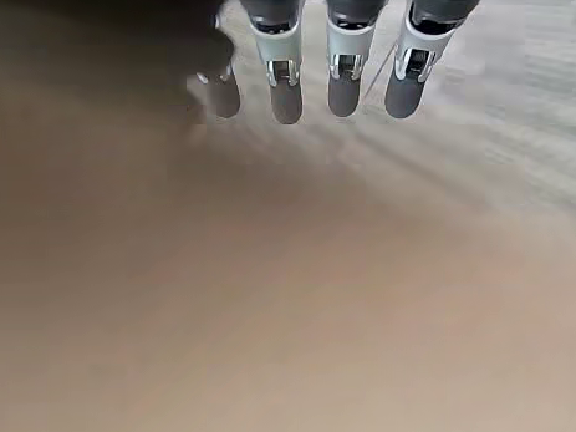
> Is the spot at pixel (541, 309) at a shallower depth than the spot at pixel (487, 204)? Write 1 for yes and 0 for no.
1
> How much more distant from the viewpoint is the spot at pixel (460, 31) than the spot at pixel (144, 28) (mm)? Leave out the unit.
870
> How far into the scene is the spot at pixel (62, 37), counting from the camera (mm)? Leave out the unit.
88
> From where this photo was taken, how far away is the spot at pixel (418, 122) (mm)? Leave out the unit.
983
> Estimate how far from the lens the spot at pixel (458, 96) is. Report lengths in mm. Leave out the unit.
922
